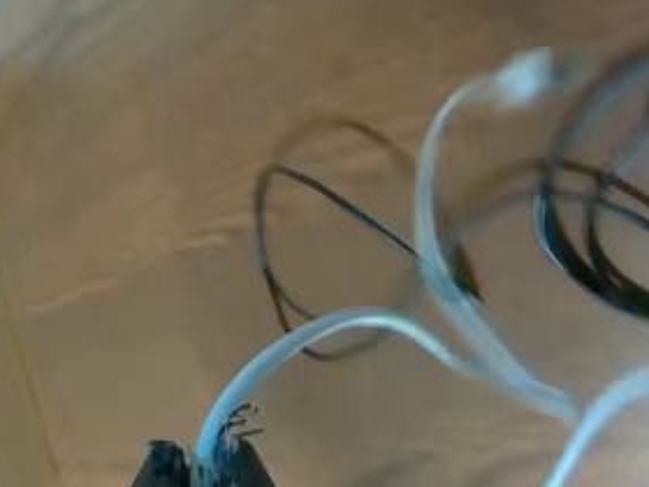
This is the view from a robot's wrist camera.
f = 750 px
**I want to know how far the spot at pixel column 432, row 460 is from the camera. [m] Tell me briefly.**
The depth is 0.513 metres.

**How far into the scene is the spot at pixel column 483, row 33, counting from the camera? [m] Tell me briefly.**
The camera is 0.427 metres from the spot at pixel column 483, row 33.

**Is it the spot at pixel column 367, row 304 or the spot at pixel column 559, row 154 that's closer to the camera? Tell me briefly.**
The spot at pixel column 559, row 154 is closest.

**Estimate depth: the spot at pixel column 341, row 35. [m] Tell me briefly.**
Estimated at 0.486 metres.

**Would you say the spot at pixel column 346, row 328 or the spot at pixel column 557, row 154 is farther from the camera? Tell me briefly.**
The spot at pixel column 346, row 328 is further.

